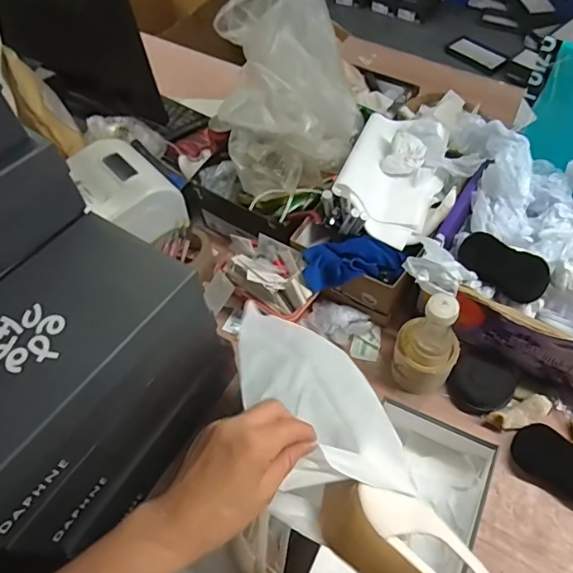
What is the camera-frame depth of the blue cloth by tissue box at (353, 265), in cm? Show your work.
Edges: (303, 268), (407, 256)
Actual size across the line of sight ≈ 16.2 cm
Size in the image = √((407 - 303)² + (268 - 256)²) = 105 px
Focal length ≈ 480 px
Distance from the camera = focal length × actual size / size in the image = 480 × 16.2 / 105 = 74.1 cm
